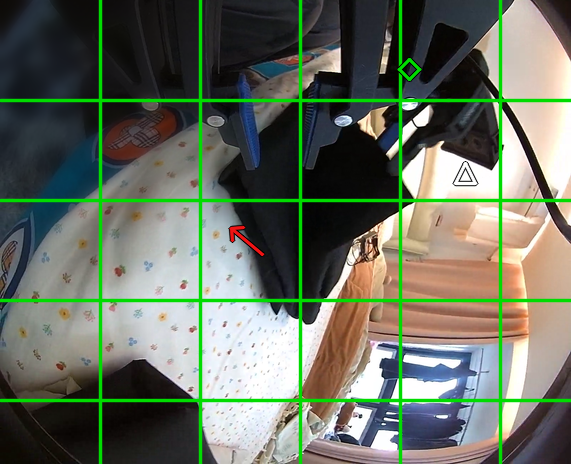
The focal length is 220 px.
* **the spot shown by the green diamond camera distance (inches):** 2
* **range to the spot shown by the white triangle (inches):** 49
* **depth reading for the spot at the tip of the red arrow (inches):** 8
